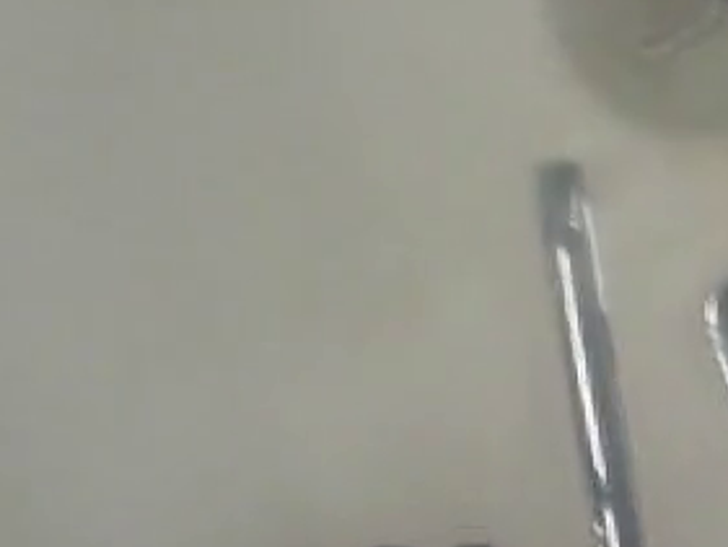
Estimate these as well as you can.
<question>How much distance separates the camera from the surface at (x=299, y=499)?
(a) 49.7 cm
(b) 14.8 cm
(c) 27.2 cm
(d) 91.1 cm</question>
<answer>(c)</answer>
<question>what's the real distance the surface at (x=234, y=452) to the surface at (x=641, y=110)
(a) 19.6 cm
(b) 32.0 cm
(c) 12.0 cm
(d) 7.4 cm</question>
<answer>(c)</answer>
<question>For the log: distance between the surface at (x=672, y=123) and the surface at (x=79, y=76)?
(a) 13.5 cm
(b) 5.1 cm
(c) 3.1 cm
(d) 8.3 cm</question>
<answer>(a)</answer>
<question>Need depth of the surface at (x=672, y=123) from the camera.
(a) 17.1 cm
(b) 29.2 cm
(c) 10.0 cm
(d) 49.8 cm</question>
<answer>(b)</answer>
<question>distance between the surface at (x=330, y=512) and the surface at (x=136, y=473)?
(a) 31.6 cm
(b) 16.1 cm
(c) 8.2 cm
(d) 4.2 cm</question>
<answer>(d)</answer>
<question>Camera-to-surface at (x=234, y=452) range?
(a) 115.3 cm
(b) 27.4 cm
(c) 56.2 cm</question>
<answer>(b)</answer>
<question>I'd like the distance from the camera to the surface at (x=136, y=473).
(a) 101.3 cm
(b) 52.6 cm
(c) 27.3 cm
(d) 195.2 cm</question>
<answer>(c)</answer>
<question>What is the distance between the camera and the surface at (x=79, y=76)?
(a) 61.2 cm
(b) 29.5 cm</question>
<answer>(b)</answer>
